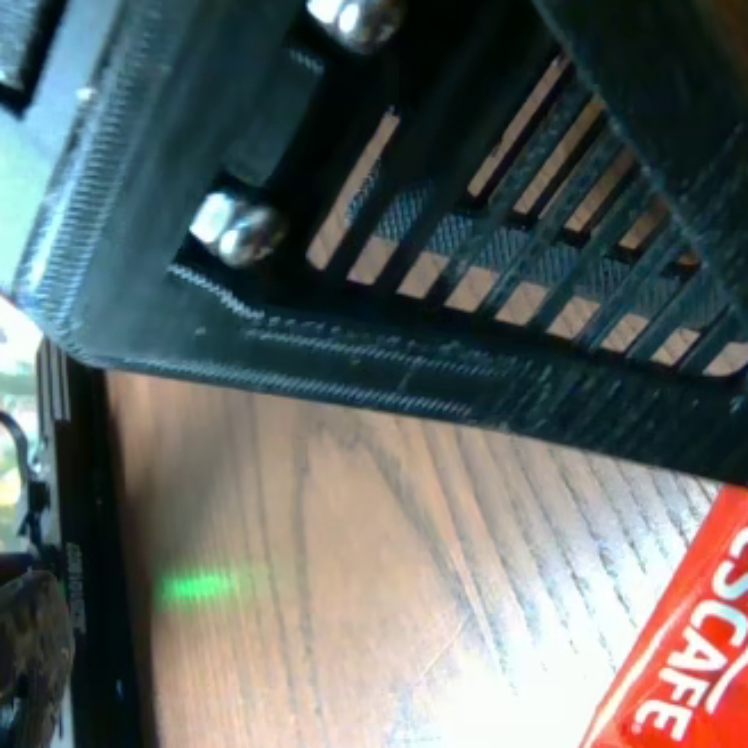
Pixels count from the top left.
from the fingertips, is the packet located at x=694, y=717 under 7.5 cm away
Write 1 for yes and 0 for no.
1
